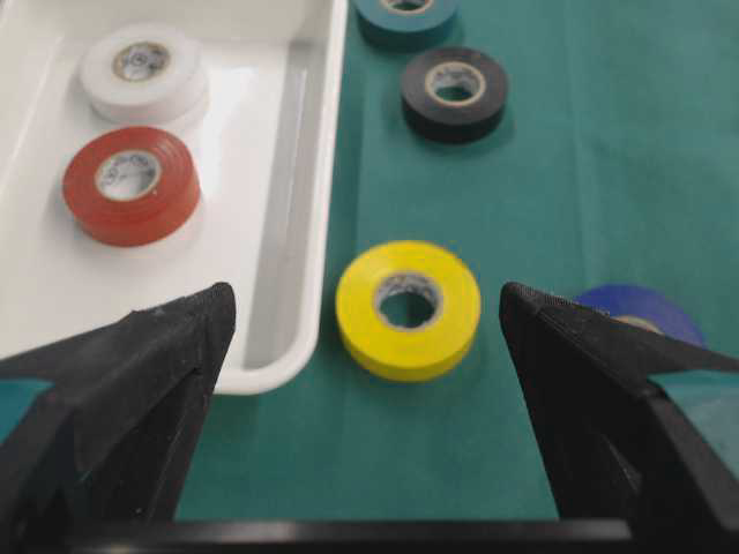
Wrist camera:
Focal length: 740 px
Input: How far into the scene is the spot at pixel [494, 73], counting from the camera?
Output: ~465 millimetres
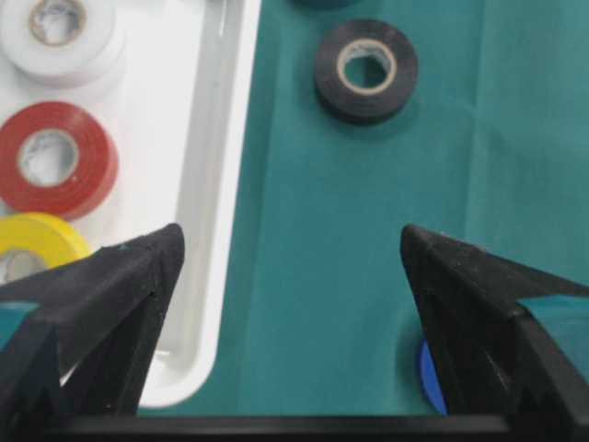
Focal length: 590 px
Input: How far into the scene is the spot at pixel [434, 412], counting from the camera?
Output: ~352 millimetres
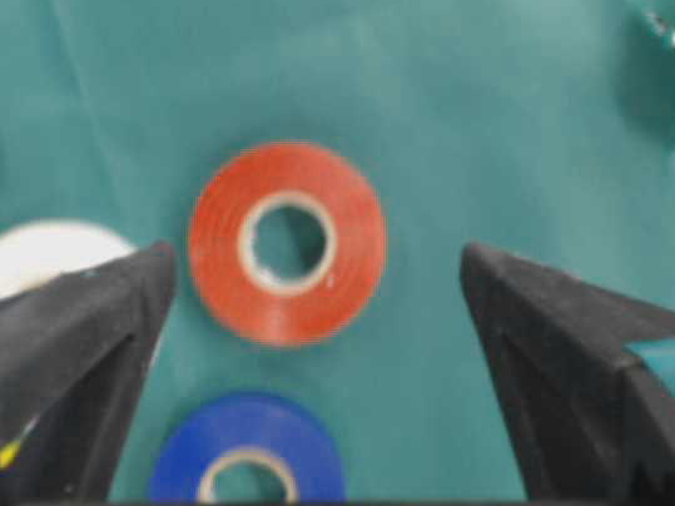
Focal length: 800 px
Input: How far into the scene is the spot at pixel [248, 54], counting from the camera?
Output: ~320 millimetres
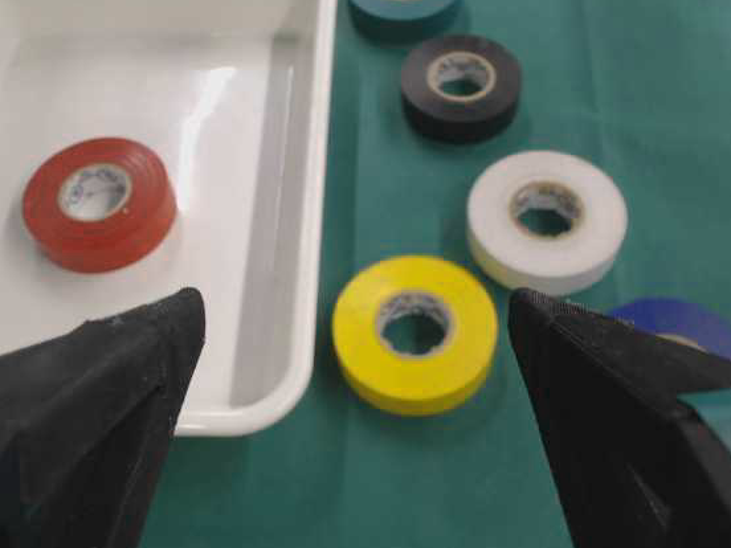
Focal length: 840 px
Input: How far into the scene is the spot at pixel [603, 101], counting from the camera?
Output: ~477 millimetres
